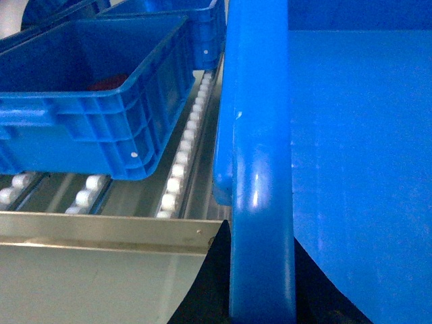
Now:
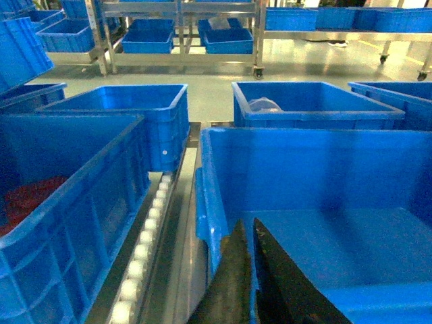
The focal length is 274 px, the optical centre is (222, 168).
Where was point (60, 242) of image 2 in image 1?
[144, 101]
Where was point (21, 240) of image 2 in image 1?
[128, 91]
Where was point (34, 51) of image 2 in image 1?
out of view
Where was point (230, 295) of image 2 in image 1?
on the gripper
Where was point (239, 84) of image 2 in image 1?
out of view
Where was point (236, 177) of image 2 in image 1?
hidden
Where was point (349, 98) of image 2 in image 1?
out of view
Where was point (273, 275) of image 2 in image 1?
on the gripper
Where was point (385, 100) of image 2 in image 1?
out of view
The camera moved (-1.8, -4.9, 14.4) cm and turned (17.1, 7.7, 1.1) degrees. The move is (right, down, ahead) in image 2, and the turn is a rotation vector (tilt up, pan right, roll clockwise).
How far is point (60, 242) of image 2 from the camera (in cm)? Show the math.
In image 1: (144, 101)
Lens distortion: small
Corrected for the turn = (144, 101) rotated by (-17.1, -7.7, -1.1) degrees = (104, 185)
Shift in y = 185 − 242 = -57 px
Pixels from centre = 185 − 168 = 17 px
Depth = (focal length × move down − pixels from centre × move ahead) ÷ shift = (274 × (-4.9) − 17 × 14.4) ÷ (-57) = (-1342.6 − 244.8) ÷ (-57) = -1587.4 ÷ (-57) = 27.8 cm
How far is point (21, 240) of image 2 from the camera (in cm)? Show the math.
In image 1: (128, 91)
Lens distortion: small
Corrected for the turn = (128, 91) rotated by (-17.1, -7.7, -1.1) degrees = (88, 175)
Shift in x = 88 − 21 = 67 px
Pixels from centre = 88 − 222 = -134 px
Depth = (focal length × move right − pixels from centre × move ahead) ÷ shift = (274 × (-1.8) − (-134) × 14.4) ÷ 67 = (-493.2 − (-1929.6)) ÷ 67 = 1436.4 ÷ 67 = 21.4 cm
